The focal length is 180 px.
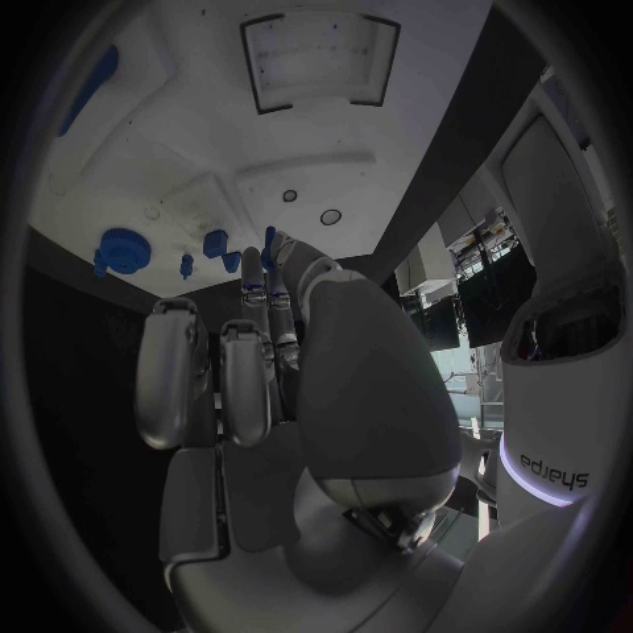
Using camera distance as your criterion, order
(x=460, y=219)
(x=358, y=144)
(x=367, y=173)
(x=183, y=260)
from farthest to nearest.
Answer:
1. (x=460, y=219)
2. (x=183, y=260)
3. (x=367, y=173)
4. (x=358, y=144)

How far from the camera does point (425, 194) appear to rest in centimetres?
16.6

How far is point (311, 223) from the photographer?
18.0cm

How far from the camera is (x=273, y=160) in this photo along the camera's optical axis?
0.11 metres

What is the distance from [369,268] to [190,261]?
0.31 m

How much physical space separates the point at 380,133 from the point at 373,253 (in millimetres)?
203

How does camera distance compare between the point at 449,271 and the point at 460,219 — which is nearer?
the point at 460,219

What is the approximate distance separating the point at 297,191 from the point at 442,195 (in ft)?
0.59

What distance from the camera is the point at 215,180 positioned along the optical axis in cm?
10.9

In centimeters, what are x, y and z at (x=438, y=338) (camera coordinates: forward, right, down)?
(140.9, 117.9, 16.9)

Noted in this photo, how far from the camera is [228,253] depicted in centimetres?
19.2

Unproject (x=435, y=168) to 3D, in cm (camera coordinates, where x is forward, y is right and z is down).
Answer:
(13.0, 12.5, -12.0)

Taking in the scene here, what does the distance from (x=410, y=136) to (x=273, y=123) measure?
0.341 feet

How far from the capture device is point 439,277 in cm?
133.3

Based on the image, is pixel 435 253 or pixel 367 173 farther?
pixel 435 253

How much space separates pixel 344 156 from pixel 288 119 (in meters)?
0.05

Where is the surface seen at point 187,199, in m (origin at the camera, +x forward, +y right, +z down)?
(0.113, -0.103, -0.077)

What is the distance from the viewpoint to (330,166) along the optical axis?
0.388 ft

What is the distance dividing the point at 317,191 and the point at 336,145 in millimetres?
39

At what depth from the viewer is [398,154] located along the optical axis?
116 mm

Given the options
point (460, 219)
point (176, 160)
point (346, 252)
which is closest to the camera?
point (176, 160)

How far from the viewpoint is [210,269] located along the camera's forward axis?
22.2cm

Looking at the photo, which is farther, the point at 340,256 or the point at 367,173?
the point at 340,256
